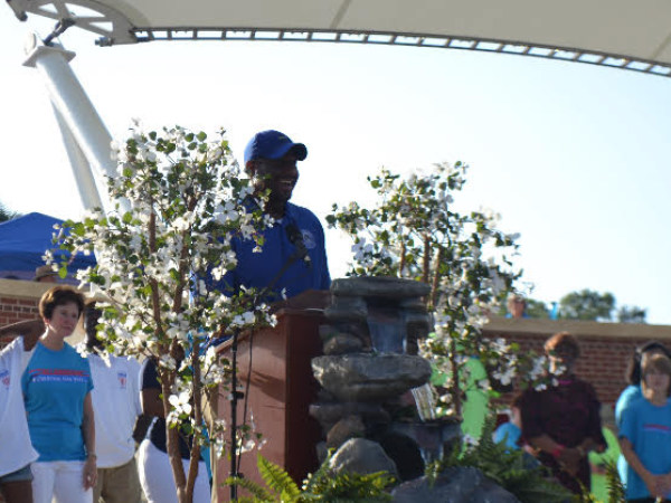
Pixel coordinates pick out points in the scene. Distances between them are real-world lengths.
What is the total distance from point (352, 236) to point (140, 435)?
6.35 feet

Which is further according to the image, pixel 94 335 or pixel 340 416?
pixel 94 335

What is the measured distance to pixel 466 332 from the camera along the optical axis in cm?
697

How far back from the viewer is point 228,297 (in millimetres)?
4369

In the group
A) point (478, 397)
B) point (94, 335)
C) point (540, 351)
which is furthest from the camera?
point (540, 351)

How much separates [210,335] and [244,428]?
395mm

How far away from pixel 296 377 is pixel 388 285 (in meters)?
0.53

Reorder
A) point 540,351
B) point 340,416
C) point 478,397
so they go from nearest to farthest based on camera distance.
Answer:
1. point 340,416
2. point 478,397
3. point 540,351

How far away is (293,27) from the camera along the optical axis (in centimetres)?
1896

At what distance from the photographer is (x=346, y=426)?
4079mm

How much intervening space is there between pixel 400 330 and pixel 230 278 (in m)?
0.80

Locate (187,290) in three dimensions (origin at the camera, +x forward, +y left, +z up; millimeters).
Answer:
(4554, 638, -166)

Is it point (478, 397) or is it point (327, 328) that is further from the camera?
point (478, 397)

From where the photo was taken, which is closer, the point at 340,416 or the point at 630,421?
the point at 340,416

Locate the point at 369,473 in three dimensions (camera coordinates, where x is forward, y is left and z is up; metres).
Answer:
(3.81, -0.12, -0.80)

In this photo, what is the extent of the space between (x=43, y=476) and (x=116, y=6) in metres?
15.1

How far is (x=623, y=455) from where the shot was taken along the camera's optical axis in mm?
7527

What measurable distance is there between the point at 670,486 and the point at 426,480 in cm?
410

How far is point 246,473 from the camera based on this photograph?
4503 mm

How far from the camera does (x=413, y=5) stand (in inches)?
788

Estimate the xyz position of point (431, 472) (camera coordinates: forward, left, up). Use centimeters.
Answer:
(380, -34, -79)

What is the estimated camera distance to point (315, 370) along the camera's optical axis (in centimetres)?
417

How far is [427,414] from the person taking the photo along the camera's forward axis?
452 centimetres
